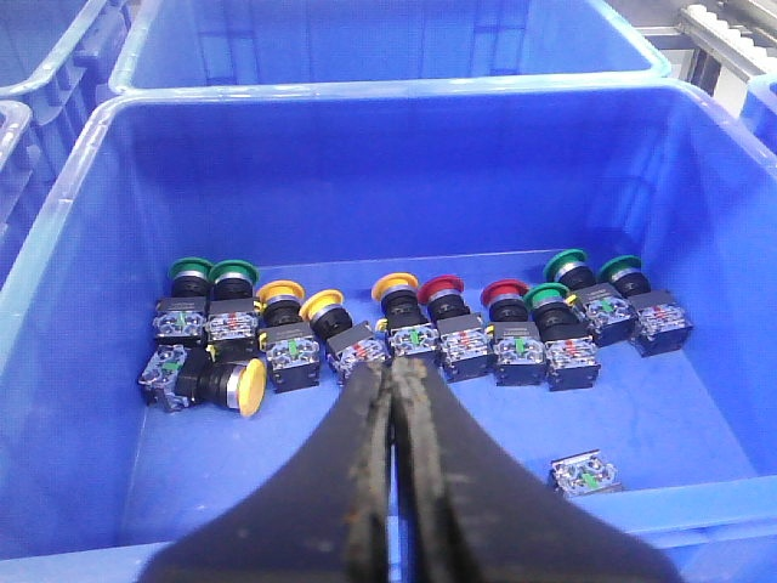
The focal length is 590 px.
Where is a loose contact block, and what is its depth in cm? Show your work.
Position in the image: (586, 475)
Opposite edges: (552, 479), (615, 468)
Apparent size = √((615 - 552)² + (479 - 468)²) = 64 px
Actual size ≈ 3.9 cm
Depth = focal length · actual size / apparent size = 590 · 3.9 / 64 = 36.0 cm
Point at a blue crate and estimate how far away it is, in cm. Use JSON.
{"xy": [73, 219], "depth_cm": 32.0}
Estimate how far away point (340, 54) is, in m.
0.716
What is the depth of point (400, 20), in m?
0.702
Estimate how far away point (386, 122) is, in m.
0.438
